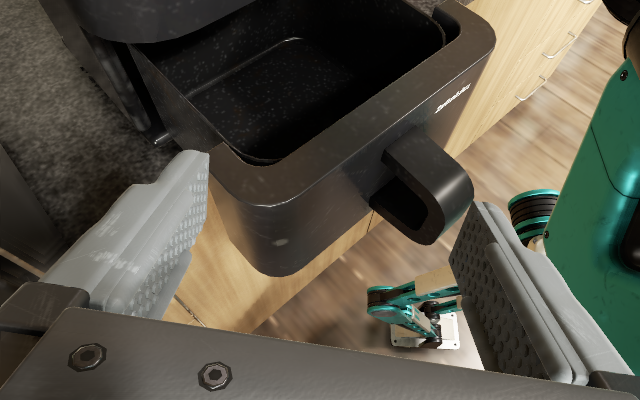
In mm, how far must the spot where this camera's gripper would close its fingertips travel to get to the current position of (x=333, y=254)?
1105

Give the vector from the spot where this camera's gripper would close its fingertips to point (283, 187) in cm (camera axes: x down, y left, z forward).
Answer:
(-1.2, 3.0, 11.3)

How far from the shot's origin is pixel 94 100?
513 millimetres

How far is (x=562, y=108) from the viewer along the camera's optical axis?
1753mm

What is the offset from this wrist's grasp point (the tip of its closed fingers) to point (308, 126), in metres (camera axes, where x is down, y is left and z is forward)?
(-0.087, 0.019, 0.310)

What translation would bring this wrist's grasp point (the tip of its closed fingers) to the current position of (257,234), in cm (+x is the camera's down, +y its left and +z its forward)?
(2.2, 5.2, 14.7)

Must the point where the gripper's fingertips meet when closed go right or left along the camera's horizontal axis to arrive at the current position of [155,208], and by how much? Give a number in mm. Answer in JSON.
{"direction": "left", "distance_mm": 49}

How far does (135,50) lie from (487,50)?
0.29m

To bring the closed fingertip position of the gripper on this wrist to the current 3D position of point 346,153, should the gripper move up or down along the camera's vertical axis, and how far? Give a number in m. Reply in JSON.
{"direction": "up", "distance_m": 0.035}

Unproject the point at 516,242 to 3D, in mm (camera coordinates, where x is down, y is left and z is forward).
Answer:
(13, -60, 126)

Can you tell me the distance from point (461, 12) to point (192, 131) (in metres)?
0.26

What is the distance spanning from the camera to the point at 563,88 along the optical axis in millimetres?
1811

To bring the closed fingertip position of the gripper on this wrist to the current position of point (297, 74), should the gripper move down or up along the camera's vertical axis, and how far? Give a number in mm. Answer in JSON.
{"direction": "up", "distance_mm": 157}

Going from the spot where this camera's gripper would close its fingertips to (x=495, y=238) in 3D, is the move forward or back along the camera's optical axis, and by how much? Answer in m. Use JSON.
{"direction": "back", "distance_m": 0.026}

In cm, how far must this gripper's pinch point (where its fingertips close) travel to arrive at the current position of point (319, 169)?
12.3

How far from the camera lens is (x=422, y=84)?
1.034 feet

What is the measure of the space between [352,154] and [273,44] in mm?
303

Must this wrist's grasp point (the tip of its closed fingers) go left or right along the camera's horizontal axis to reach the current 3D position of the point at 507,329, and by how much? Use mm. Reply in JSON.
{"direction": "right", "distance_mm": 45}

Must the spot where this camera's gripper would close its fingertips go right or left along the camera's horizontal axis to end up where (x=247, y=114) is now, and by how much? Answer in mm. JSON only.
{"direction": "left", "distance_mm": 89}

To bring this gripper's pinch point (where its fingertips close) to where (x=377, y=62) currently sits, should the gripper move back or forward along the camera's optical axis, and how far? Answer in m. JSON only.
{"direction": "forward", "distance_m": 0.304}
